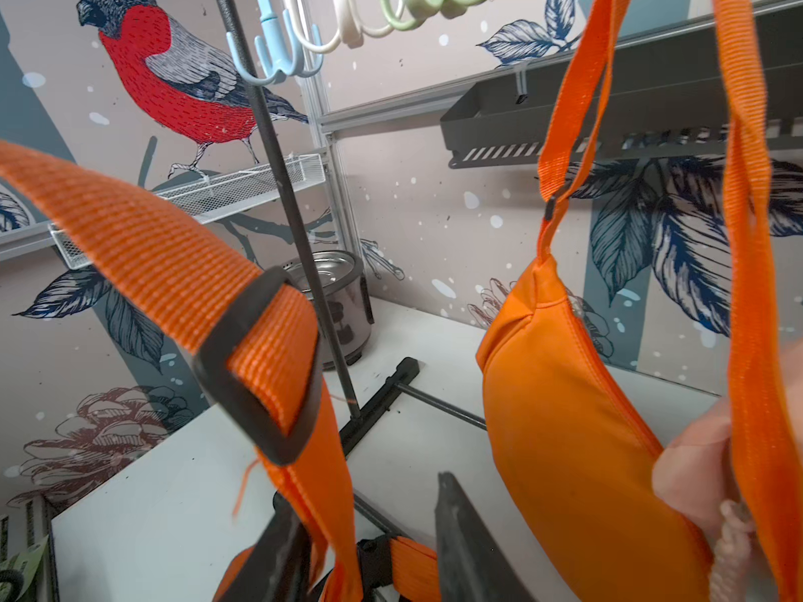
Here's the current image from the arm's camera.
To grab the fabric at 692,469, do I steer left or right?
Right!

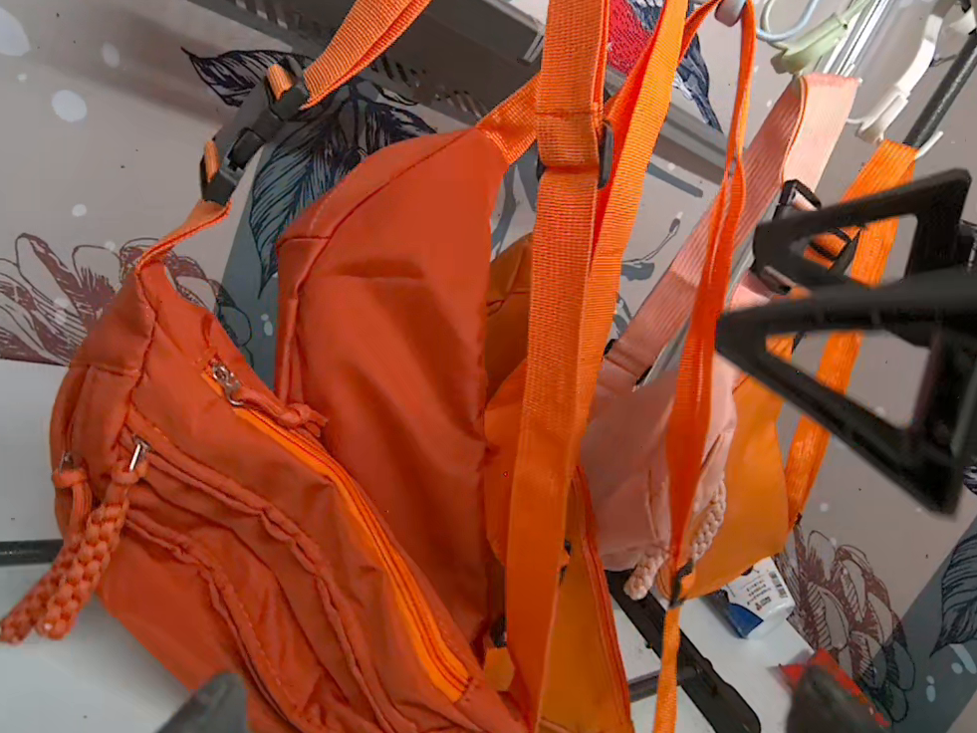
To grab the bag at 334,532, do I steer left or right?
Left!

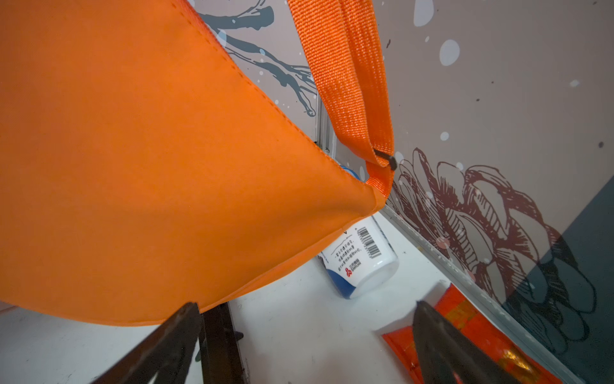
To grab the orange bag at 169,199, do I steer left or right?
Left!

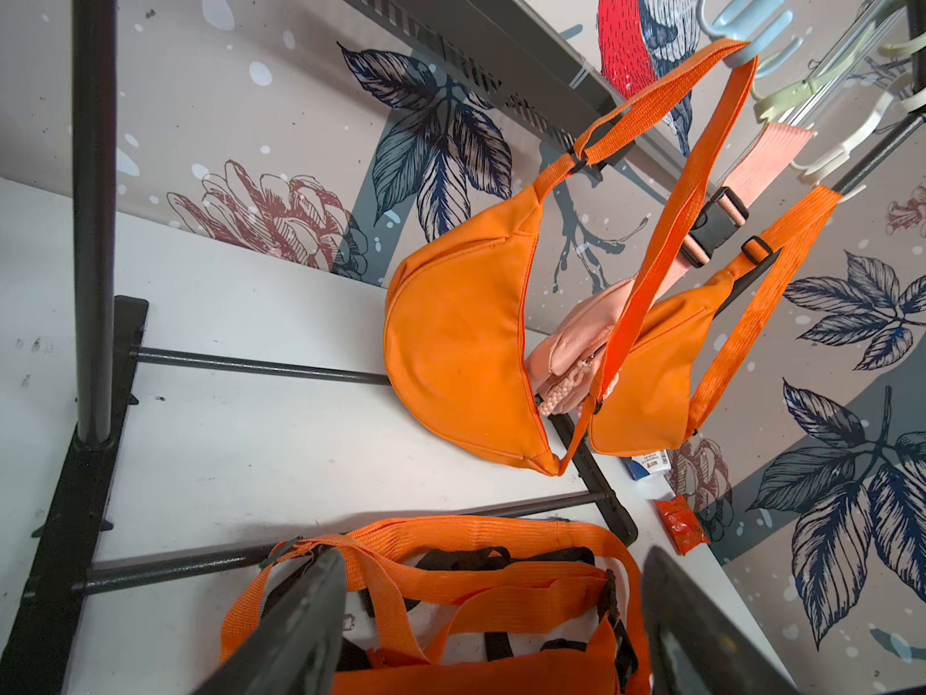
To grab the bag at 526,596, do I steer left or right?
Right!

